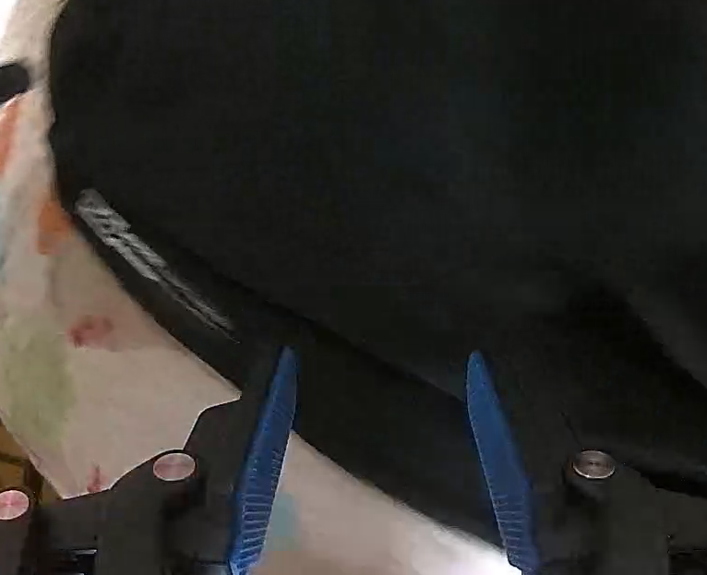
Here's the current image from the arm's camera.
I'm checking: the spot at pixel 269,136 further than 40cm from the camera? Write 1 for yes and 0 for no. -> 0
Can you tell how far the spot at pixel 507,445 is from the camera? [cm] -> I'd say 8.8cm.
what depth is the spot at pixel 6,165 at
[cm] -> Its depth is about 34.9cm.
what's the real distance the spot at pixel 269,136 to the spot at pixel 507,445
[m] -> Straight line: 0.148m.
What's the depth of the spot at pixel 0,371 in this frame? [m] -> The depth is 0.305m.
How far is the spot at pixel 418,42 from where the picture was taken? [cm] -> I'd estimate 16.7cm.
